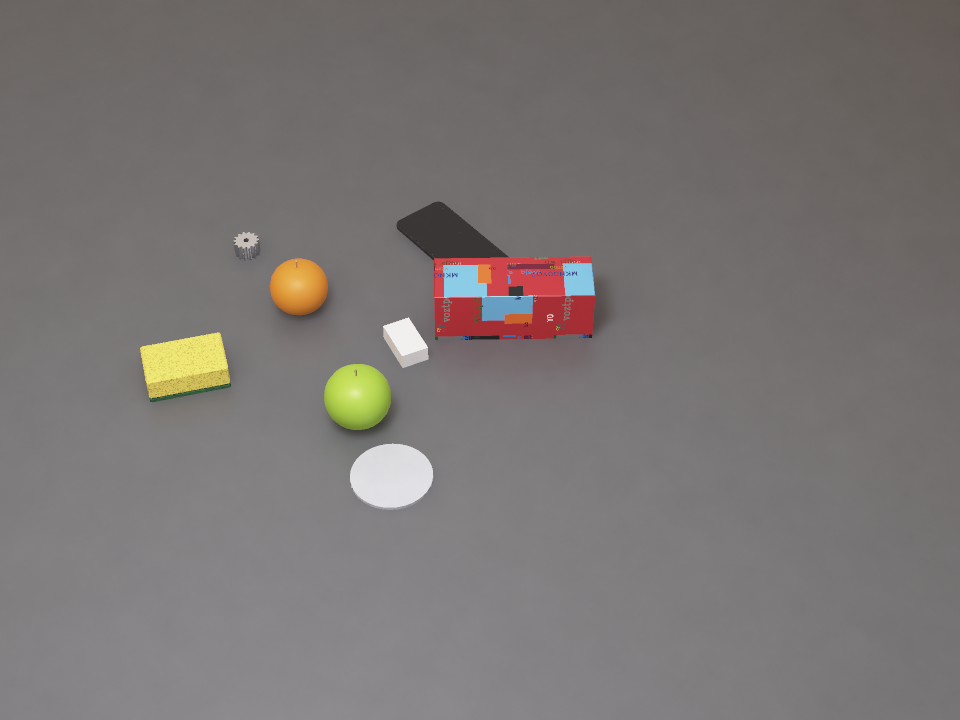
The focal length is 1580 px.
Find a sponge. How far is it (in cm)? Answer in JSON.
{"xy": [185, 367], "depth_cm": 188.0}
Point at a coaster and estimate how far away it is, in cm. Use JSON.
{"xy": [391, 476], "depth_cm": 180.5}
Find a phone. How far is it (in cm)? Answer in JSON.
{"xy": [446, 234], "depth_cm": 209.0}
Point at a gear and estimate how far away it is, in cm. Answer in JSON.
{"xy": [247, 246], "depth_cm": 205.3}
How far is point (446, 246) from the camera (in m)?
2.073
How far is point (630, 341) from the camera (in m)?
1.963
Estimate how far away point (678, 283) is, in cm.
203.7
